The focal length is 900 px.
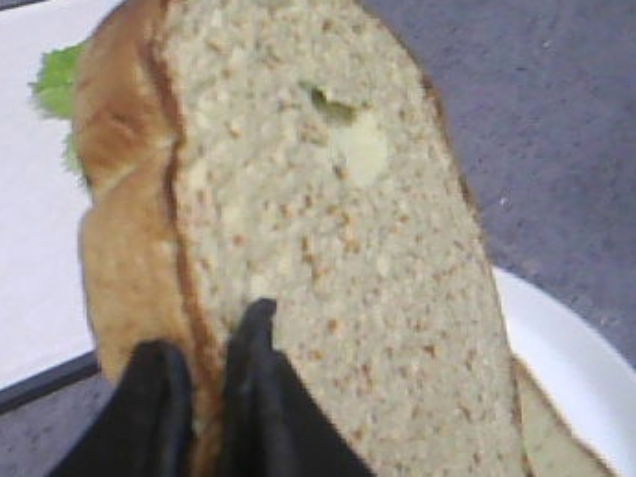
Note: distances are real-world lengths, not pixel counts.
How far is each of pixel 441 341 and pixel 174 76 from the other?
0.252ft

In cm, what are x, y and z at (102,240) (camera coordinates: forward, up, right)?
(12.6, 0.0, -3.0)

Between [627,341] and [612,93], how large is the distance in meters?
0.188

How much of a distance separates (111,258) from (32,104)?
1.107 ft

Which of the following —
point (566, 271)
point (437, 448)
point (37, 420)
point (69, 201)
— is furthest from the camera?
point (566, 271)

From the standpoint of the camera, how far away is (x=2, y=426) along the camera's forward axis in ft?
1.037

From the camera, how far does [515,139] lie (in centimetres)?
48.6

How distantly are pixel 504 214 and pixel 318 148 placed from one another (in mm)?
299

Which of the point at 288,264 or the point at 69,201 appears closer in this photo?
the point at 288,264

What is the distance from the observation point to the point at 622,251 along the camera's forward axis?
17.19 inches

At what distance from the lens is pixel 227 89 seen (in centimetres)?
13.7

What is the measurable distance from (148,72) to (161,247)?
0.026 meters

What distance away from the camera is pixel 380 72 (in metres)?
0.182

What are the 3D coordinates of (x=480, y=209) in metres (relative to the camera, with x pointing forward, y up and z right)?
(0.443, 0.014, 0.077)

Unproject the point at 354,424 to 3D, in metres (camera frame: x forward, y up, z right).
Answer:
(0.144, -0.029, 0.006)

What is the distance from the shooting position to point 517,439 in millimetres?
192

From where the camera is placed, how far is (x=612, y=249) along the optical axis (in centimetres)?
43.7

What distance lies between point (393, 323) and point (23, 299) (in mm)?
228

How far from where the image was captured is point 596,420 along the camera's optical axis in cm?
35.2

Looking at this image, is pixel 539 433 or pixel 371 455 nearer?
pixel 371 455

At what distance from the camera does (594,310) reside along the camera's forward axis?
40.6cm

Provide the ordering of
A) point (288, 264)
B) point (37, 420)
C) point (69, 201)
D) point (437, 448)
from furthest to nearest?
point (69, 201) → point (37, 420) → point (437, 448) → point (288, 264)

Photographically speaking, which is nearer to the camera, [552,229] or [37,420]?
[37,420]
